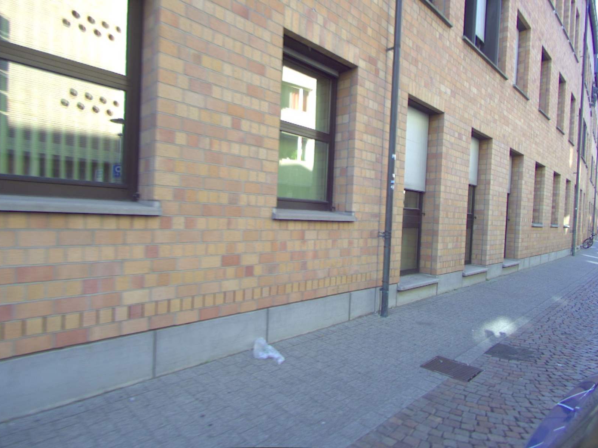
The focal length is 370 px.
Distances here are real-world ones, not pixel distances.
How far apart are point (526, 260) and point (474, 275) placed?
4.56 meters

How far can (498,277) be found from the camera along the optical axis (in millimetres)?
10167

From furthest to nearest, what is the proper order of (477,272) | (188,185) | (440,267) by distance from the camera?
(477,272), (440,267), (188,185)

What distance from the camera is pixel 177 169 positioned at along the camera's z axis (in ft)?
10.9

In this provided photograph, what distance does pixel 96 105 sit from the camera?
3.27 meters

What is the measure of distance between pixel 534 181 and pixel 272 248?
11704mm

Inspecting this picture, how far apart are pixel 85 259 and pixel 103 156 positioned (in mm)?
971

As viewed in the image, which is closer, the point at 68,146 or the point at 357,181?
the point at 68,146

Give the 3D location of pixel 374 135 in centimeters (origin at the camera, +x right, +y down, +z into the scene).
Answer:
(113, -129, 570)

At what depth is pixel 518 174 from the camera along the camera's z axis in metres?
12.1

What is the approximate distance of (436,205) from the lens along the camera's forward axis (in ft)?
25.2

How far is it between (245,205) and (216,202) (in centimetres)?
38

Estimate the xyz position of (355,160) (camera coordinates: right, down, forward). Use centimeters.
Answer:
(81, -88, 541)

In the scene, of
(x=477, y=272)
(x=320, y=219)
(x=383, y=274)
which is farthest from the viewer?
(x=477, y=272)

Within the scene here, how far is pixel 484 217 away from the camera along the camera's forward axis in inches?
391

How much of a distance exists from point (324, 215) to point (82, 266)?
2900mm

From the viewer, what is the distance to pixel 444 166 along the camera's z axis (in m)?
7.62

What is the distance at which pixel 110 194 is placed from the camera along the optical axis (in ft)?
10.6

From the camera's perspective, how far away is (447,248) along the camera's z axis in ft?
25.8

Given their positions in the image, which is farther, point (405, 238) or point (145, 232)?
point (405, 238)

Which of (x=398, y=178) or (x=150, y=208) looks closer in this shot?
(x=150, y=208)

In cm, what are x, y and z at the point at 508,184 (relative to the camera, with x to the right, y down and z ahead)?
(625, -114, 1163)

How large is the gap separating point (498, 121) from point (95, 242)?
32.9 feet
